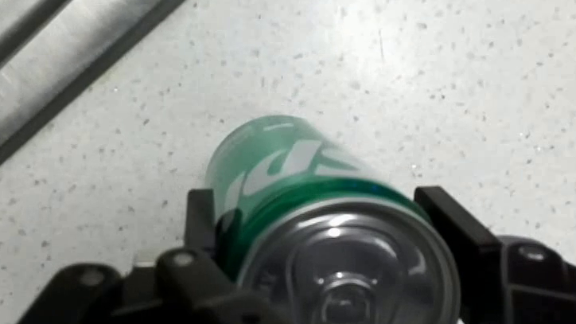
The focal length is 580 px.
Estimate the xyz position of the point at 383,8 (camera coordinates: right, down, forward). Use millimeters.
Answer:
(42, -68, 268)

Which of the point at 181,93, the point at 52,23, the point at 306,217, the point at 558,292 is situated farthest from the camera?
the point at 181,93

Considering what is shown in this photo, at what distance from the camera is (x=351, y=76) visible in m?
0.27

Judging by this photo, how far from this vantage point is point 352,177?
14.8 cm

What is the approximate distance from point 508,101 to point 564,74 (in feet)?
0.10

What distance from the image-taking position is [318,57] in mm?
264

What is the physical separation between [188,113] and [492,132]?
14.6cm

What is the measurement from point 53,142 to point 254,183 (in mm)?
121

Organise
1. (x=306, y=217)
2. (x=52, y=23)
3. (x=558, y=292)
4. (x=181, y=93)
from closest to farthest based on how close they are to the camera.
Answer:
(x=558, y=292) < (x=306, y=217) < (x=52, y=23) < (x=181, y=93)

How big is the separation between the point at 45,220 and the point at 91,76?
67mm

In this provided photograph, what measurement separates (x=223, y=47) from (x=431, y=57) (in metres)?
0.10

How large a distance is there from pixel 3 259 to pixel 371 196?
180mm

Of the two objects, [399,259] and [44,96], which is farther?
[44,96]

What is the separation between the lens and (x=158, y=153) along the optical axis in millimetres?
253

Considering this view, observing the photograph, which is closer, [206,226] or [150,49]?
[206,226]

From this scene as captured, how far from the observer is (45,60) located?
22.3cm

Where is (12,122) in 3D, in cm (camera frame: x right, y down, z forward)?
(-11.2, -1.6, 22.6)

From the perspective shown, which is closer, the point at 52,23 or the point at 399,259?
the point at 399,259

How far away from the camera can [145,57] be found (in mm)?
240

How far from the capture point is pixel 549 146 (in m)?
0.30

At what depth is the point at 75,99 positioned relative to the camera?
0.23m

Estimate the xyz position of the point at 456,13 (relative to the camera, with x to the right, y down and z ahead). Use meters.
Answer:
(0.075, -0.067, 0.278)

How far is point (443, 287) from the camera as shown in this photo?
146mm
